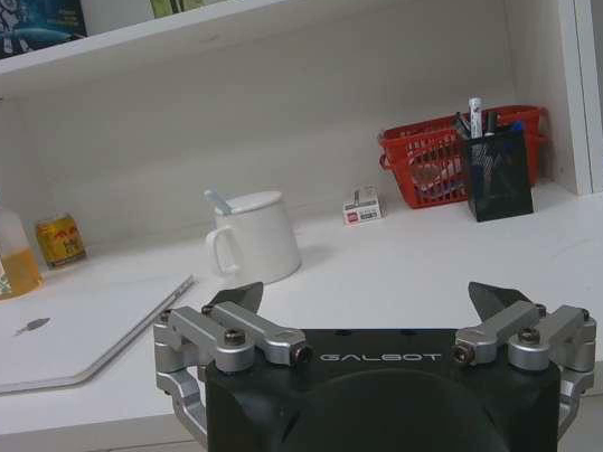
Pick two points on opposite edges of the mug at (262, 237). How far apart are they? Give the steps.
True span ≈ 9.9 cm
Edges: (208, 251), (292, 230)
Span in the image = √((292 − 208)² + (251 − 230)²) = 87 px
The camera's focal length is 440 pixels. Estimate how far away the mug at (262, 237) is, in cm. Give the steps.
Distance = focal length × true span ÷ span in the image = 440 × 9.9 ÷ 87 = 50.1 cm
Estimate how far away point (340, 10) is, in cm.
70.1
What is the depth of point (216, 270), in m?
0.500
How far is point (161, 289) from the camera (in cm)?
53.6
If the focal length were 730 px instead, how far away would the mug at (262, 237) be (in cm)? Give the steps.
Distance = focal length × true span ÷ span in the image = 730 × 9.9 ÷ 87 = 83.1 cm
